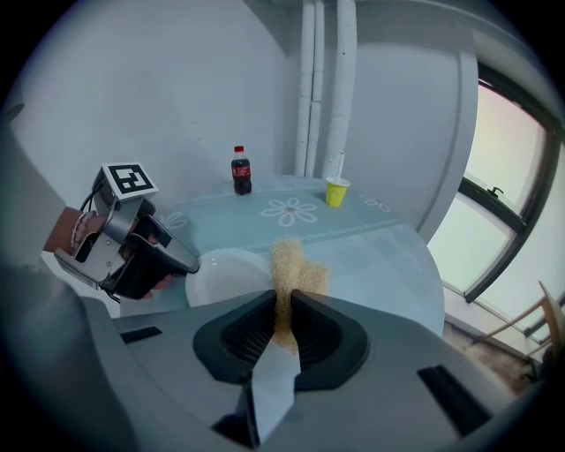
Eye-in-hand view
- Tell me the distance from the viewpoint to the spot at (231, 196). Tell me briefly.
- Depth: 43.6 cm.
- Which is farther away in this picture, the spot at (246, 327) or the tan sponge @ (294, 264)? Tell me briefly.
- The tan sponge @ (294, 264), I'd say.
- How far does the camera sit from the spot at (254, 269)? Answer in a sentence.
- I'd say 19.8 cm.
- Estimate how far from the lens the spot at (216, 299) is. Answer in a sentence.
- It's about 15.8 cm away.
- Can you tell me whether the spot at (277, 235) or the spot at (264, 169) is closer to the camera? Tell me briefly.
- Should be the spot at (277, 235).
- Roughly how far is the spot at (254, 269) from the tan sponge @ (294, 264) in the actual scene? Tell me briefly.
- Straight line: 10.0 cm.
